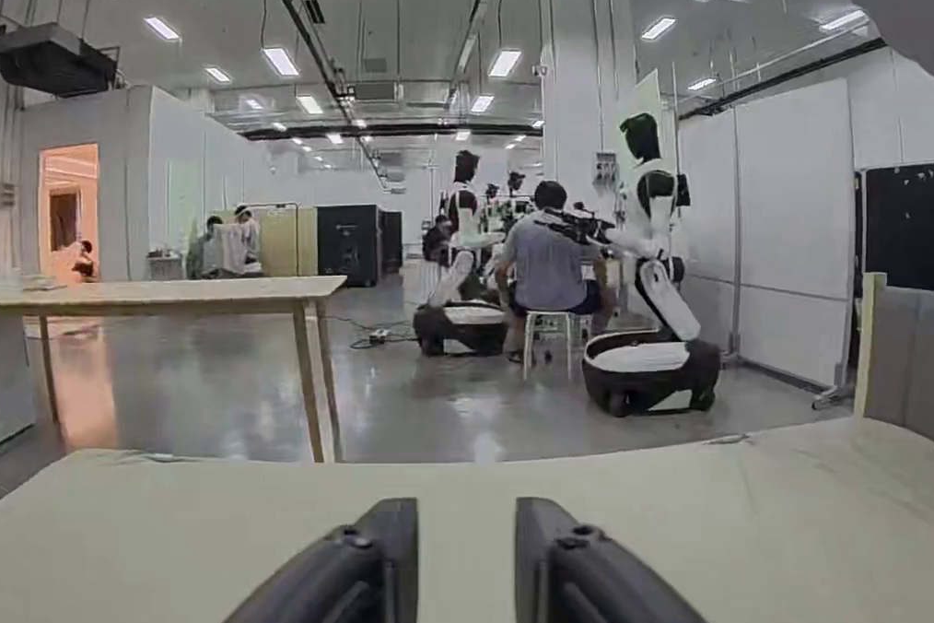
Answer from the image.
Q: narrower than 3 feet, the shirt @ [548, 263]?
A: Yep
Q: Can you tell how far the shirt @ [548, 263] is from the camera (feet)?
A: Depth: 10.1 feet.
